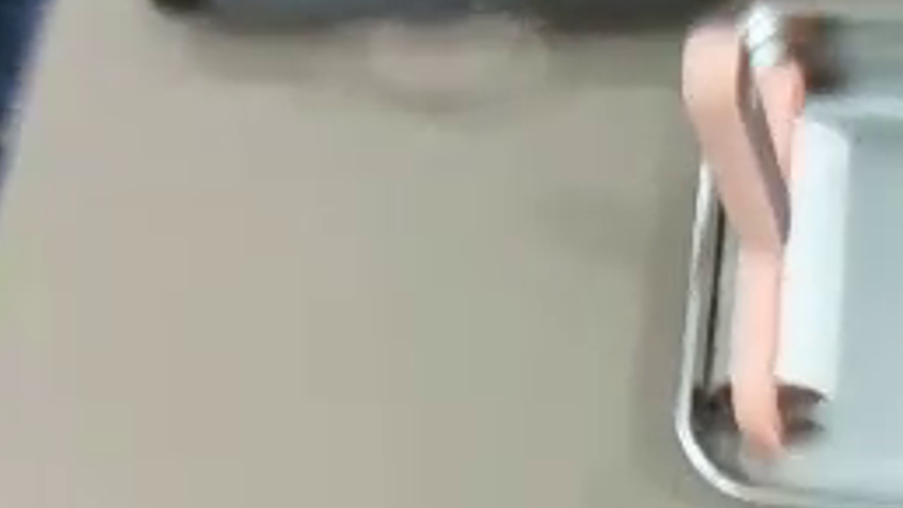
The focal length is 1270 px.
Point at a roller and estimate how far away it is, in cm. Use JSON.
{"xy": [771, 159], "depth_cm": 36.5}
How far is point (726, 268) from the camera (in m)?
0.46
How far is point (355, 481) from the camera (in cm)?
49.7
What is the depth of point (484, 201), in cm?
51.6
